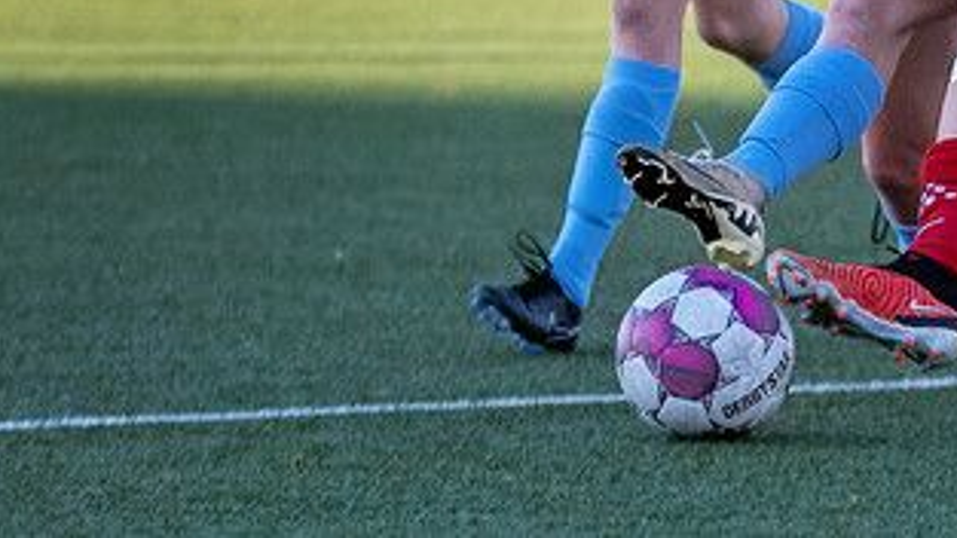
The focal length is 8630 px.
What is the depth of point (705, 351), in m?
12.430
